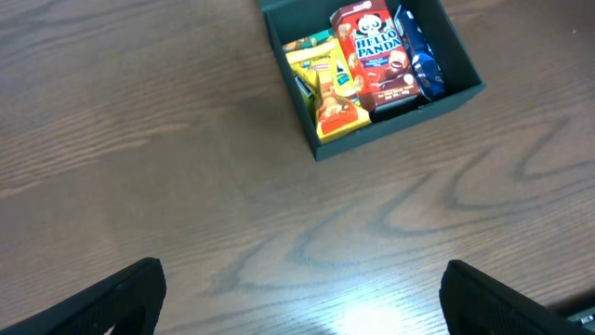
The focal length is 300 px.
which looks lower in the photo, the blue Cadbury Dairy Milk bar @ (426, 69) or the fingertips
the fingertips
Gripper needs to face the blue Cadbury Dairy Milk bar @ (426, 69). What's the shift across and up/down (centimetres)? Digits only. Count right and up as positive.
15.9, 1.7
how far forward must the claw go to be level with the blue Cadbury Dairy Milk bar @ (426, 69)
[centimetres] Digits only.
32.6
